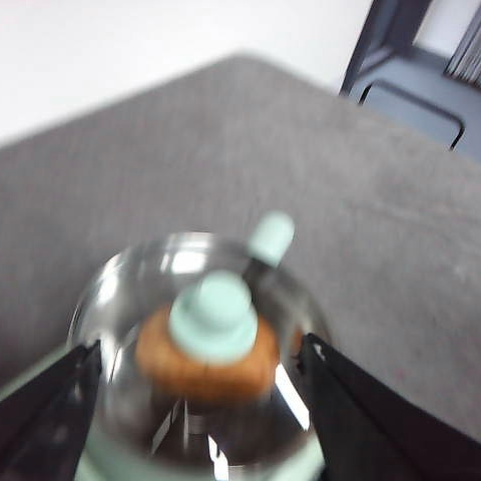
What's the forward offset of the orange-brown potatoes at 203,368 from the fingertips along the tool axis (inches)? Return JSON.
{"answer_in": 4.2}
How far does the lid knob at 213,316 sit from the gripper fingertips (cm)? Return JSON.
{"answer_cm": 10.8}
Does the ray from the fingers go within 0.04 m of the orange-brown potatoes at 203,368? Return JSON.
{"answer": false}
